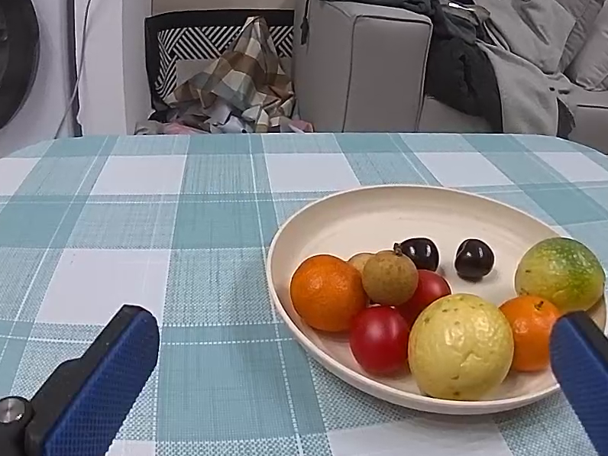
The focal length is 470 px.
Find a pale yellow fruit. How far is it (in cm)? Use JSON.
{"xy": [462, 357], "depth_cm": 17.4}
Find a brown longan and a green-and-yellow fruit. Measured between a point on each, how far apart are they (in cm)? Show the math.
Brown longan: pixel (389, 278), depth ~ 21.5 cm
Green-and-yellow fruit: pixel (559, 274), depth ~ 22.9 cm
Offset across the image ~ 9.2 cm
Depth offset = 22.9 - 21.5 = 1.4 cm
Total distance = sqrt(offset across the image**2 + depth offset**2) = sqrt(9.2**2 + 1.4**2) = 9.3 cm
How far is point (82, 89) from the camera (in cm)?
103.0
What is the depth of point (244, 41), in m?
1.508
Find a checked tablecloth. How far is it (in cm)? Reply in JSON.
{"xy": [183, 246], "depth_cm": 29.1}
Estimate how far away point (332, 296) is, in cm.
21.5
